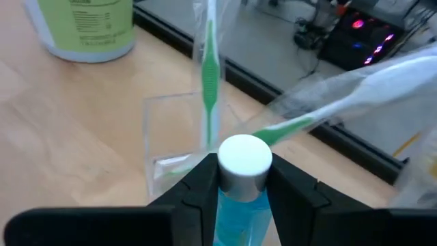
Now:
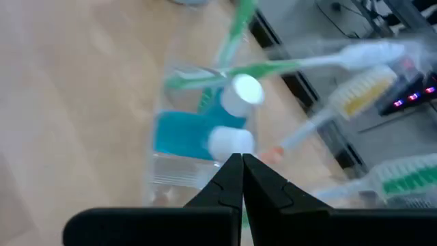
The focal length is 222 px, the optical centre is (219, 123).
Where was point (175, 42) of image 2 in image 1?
[109, 101]
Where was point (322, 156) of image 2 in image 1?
[315, 151]
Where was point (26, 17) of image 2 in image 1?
out of view
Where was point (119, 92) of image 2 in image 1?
[56, 186]
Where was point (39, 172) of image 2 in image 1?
out of view
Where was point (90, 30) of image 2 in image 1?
[4, 130]
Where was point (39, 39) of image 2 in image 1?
out of view
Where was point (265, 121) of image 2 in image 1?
hidden
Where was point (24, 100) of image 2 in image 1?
out of view
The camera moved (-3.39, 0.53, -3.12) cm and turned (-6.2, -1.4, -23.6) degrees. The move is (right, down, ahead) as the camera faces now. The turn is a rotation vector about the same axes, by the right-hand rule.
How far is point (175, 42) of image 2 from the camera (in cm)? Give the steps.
Same point in image 1: (109, 101)
Lens distortion: small
Without the rotation = (109, 101) rotated by (6.2, 1.4, 23.6) degrees = (136, 35)
Shift in x = 136 - 175 = -39 px
Pixels from centre = 136 - 219 = -83 px
Depth = (focal length * move right - pixels from centre * move ahead) / shift = (222 * (-3.39) - (-83) * (-3.12)) / (-39) = (-752.58 - 258.96) / (-39) = -1011.54 / (-39) = 25.9 cm
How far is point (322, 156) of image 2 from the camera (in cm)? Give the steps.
Same point in image 1: (315, 151)
Lens distortion: small
Without the rotation = (315, 151) rotated by (6.2, 1.4, 23.6) degrees = (305, 164)
Shift in x = 305 - 322 = -17 px
Pixels from centre = 305 - 219 = 86 px
Depth = (focal length * move right - pixels from centre * move ahead) / shift = (222 * (-3.39) - 86 * (-3.12)) / (-17) = (-752.58 - (-268.32)) / (-17) = -484.26 / (-17) = 28.5 cm
